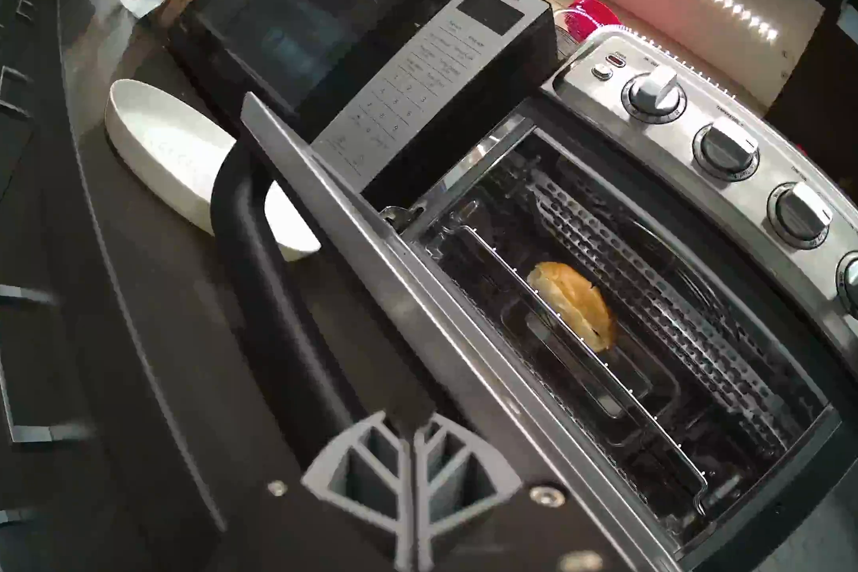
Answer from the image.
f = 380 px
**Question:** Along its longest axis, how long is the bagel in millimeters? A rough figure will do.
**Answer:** It measures roughly 97 mm.

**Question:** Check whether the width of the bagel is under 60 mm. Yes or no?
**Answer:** yes

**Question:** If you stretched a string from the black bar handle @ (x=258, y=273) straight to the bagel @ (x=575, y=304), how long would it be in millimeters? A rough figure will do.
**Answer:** Looks like 261 mm.

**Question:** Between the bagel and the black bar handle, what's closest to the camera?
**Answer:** It looks like the black bar handle is nearer.

